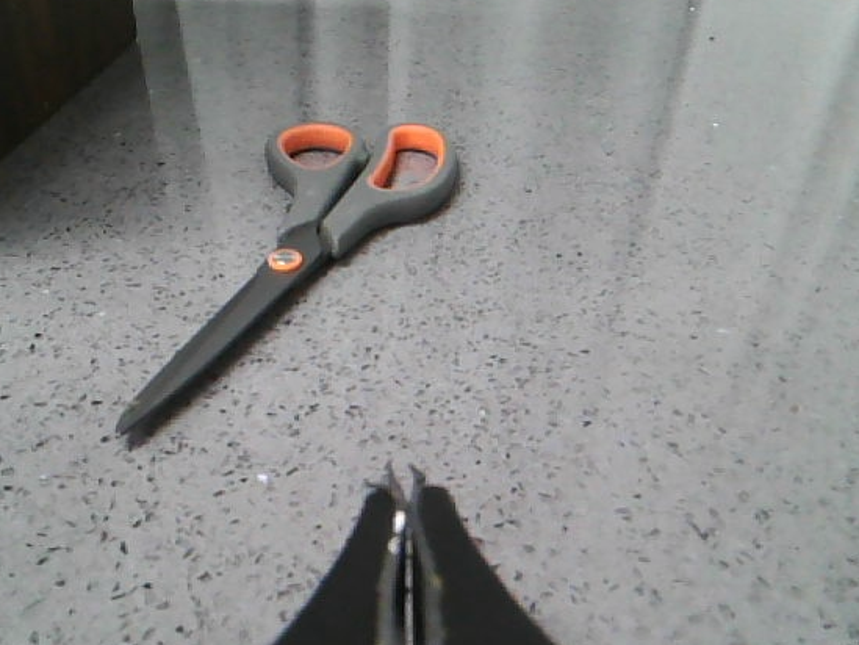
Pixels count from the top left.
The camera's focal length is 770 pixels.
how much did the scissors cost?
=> i can't tell the price from a photo.
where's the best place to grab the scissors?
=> by the handles, blades kept closed
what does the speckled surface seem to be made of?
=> polished stone or terrazzo
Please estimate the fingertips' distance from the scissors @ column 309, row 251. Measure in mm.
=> 147
